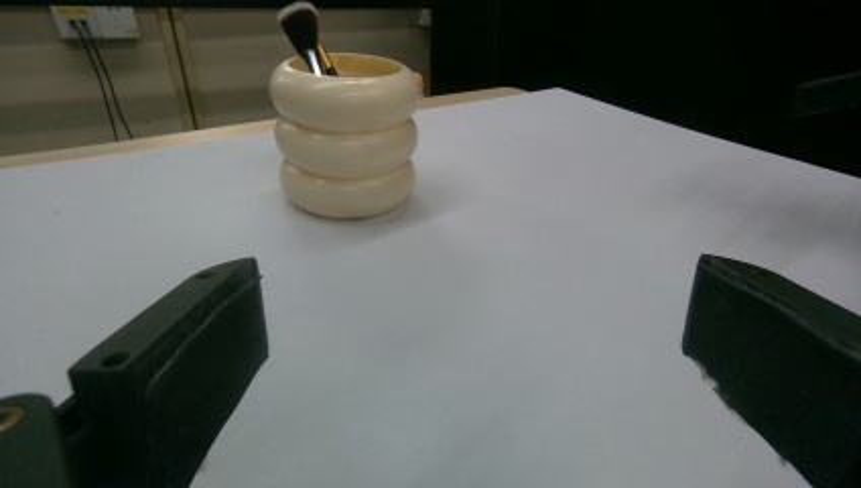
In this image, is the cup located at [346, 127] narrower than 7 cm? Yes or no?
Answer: no
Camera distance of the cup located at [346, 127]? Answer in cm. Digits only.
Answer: 27.8
